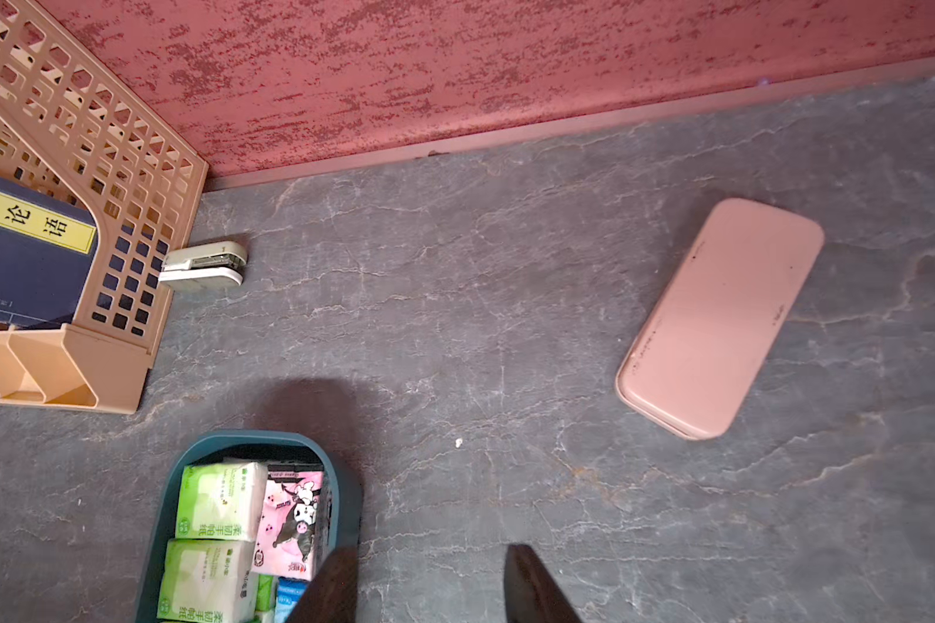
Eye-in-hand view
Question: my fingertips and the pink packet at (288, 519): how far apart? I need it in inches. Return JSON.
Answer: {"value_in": 9.0}

